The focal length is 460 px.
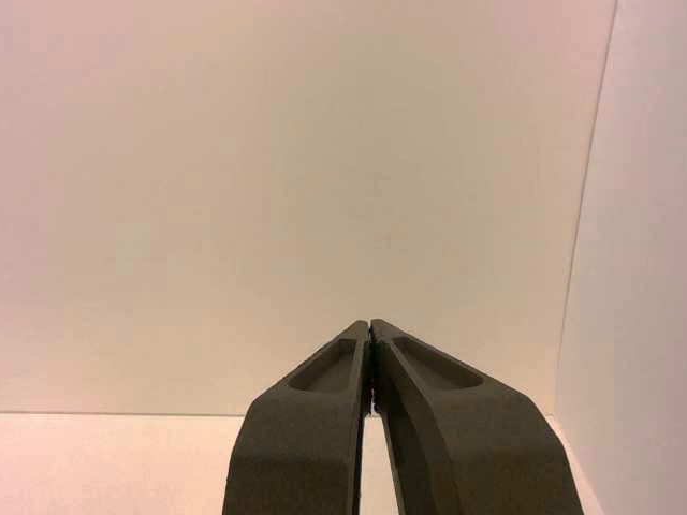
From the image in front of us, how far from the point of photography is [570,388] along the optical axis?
19.22 inches

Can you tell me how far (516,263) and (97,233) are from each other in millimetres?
432

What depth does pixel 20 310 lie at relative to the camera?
49.3cm

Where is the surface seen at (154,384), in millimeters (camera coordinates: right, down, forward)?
(-218, 147, 524)

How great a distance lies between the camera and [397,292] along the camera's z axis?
484 mm

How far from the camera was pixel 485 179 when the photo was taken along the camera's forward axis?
1.465 ft

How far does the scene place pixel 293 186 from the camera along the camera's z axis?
447 millimetres

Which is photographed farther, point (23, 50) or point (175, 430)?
point (175, 430)

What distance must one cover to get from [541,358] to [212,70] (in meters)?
0.453

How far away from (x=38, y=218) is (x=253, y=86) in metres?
0.257

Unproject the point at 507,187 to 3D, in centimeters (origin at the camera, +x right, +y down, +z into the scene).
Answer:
(16.1, -6.9, 44.9)

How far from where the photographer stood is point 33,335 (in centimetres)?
50.3

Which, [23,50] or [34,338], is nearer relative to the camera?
[23,50]

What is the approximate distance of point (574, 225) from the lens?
46.3cm

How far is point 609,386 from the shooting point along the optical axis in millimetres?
422

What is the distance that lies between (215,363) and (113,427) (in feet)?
0.471

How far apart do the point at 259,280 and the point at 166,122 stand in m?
0.177

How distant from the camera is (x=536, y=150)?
438 millimetres

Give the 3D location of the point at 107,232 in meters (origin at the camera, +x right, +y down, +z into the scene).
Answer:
(-0.239, -0.026, 0.461)

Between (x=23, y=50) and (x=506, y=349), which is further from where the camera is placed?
(x=506, y=349)

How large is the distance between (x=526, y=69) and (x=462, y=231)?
0.160m
